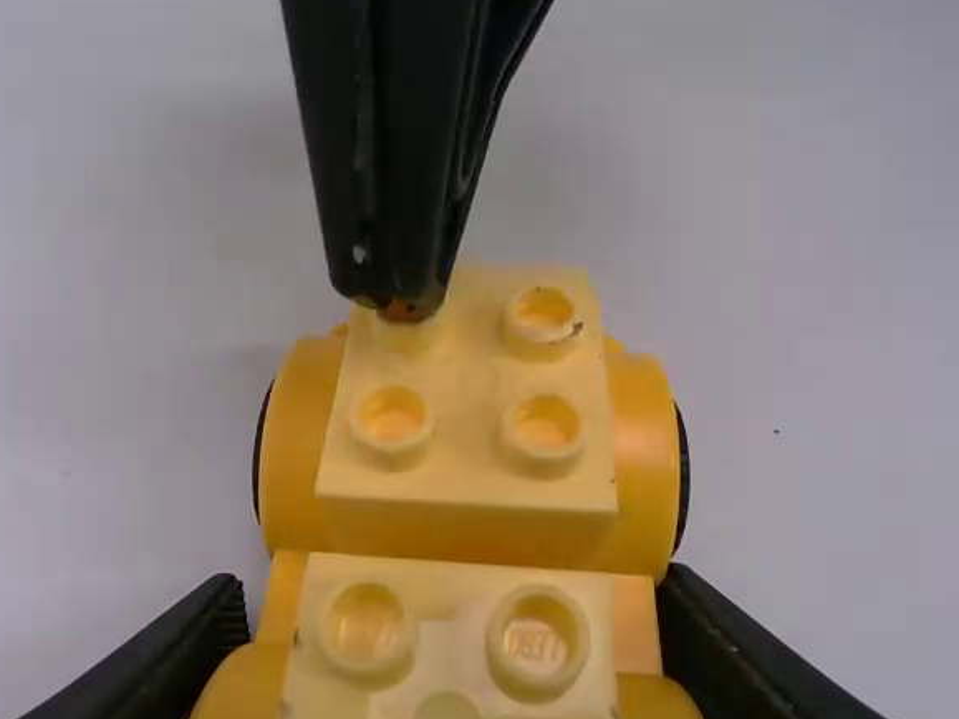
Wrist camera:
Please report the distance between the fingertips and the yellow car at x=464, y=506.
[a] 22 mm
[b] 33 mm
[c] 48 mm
b
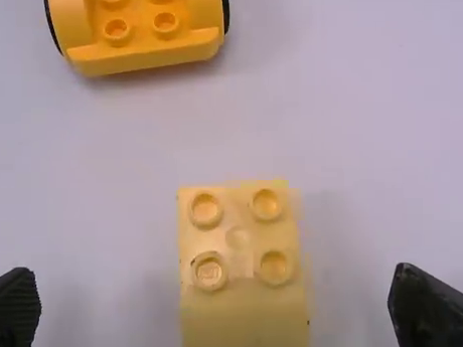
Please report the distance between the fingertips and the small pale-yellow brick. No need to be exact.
8 mm.
